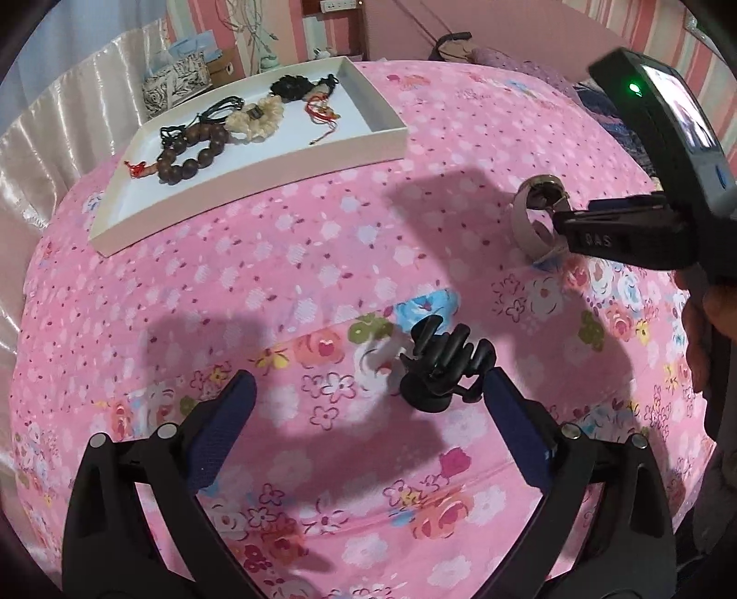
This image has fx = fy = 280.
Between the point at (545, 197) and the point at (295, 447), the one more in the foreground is the point at (295, 447).
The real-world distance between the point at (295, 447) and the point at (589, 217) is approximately 209 millimetres.
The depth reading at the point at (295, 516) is 122 millimetres.
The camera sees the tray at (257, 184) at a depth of 219 millimetres.
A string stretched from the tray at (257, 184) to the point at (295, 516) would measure 247 millimetres.
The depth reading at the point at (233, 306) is 182 millimetres.
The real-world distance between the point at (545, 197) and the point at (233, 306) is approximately 265 millimetres.
